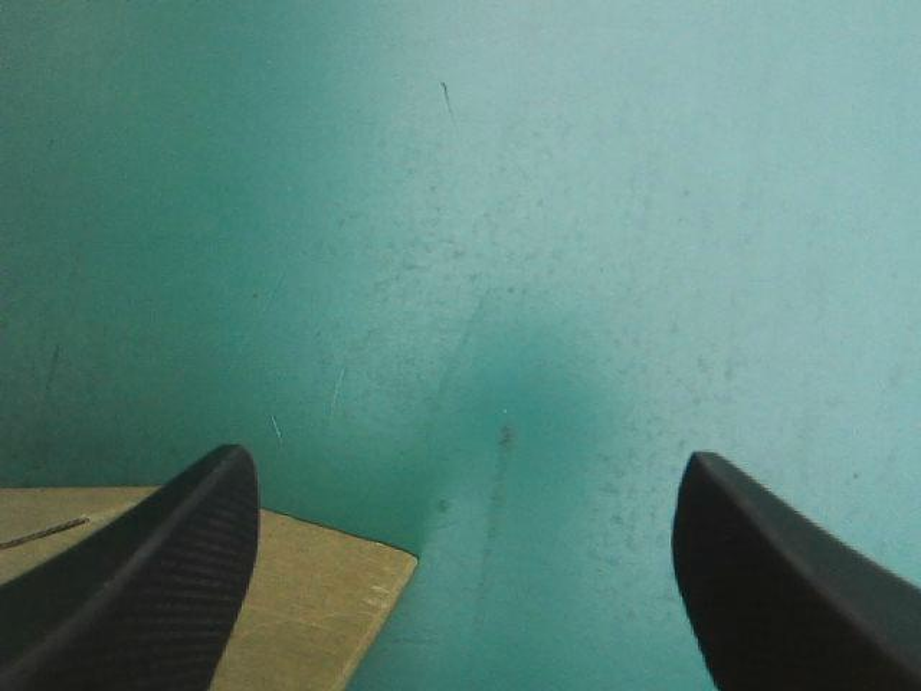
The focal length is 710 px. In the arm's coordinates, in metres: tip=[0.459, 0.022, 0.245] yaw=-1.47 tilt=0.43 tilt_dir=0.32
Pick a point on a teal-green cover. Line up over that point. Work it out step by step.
Teal-green cover: pixel (576, 216)
Going straight down, the gripper lands at: (500, 417)
Gap right in the picture: about 0.030 m
Gap up in the picture: about 0.081 m
Picture right, in the arm's axes = (cos(yaw), sin(yaw)) = (cos(-1.47), sin(-1.47)) = (0.101, -0.995)
Picture up, in the arm's axes = (-sin(yaw), cos(yaw)) = (0.995, 0.101)
Move = gap right * picture right + gap up * picture up = 0.030 * (0.101, -0.995) + 0.081 * (0.995, 0.101) = (0.084, -0.022) m
Goal = tip + move = (0.459, 0.022) + (0.084, -0.022) = (0.543, 0.000) m
Length of the move = sqrt(0.084^2 + (-0.022)^2) = 0.087 m
Lined up before moving (within 0.02 m)? 0.087 >= 0.02, so no
